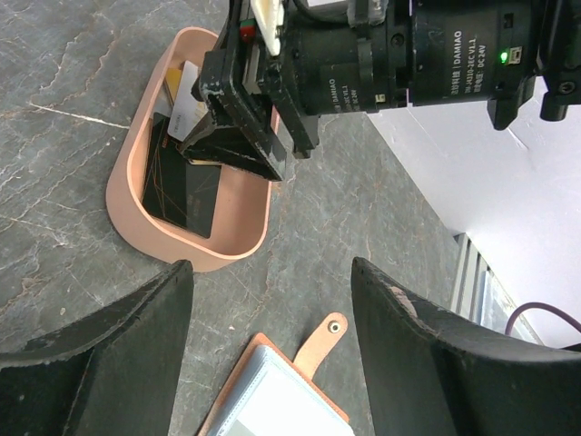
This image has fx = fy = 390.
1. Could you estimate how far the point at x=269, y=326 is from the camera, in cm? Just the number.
29.6
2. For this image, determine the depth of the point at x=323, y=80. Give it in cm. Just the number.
19.7
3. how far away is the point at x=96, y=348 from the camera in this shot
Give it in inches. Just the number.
2.7
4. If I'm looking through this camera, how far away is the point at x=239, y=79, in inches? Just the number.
6.9
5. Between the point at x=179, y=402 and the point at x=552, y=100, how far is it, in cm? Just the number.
24.3
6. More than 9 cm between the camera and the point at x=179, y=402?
yes
